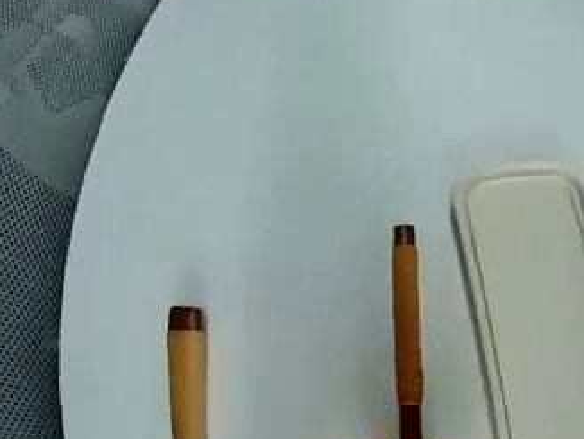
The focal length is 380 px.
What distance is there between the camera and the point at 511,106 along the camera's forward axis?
0.144 meters

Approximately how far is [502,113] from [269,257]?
116 mm

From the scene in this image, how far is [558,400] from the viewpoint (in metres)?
0.095

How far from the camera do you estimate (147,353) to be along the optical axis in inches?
5.87

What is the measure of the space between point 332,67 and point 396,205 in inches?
3.30

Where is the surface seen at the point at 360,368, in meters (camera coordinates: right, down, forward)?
(0.022, 0.051, 0.121)

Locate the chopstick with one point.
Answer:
[405,380]

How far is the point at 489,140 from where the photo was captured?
0.461ft

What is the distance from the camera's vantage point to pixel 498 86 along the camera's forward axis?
0.150 meters

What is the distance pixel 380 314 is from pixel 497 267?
0.046 m

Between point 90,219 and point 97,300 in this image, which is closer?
point 97,300

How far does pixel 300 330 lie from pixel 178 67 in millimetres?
177

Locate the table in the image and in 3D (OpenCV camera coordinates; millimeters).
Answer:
[350,76], at (24, -70, 173)

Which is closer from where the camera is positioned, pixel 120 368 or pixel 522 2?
pixel 120 368

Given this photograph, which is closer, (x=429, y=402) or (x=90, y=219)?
(x=429, y=402)

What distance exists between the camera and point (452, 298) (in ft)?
0.396

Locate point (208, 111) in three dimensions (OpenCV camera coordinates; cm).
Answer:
(-4.6, -5.6, 19.0)

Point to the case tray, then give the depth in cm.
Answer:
[550,344], 10.3 cm

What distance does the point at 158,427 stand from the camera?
13.6 centimetres

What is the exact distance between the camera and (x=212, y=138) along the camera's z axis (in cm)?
18.1
